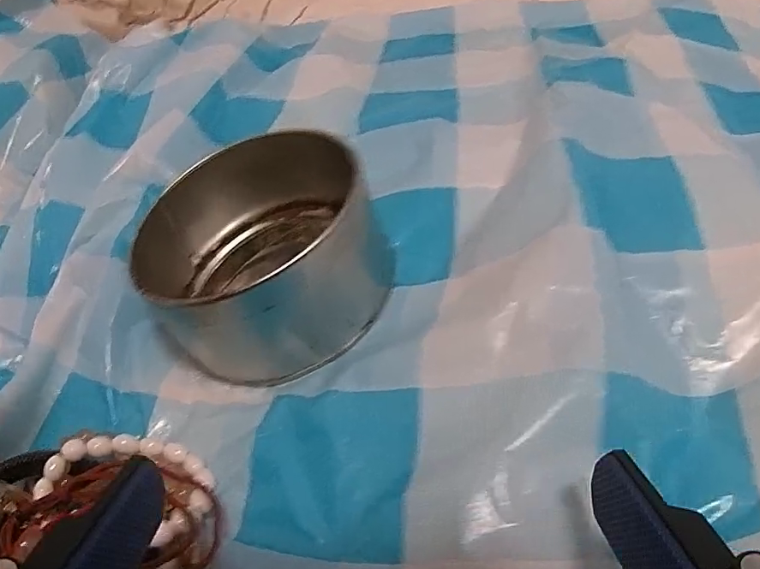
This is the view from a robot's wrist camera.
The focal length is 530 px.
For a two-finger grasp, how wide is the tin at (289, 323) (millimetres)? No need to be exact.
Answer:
80 mm
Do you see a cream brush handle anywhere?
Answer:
nope
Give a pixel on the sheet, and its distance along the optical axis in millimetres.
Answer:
(675, 288), 157 mm
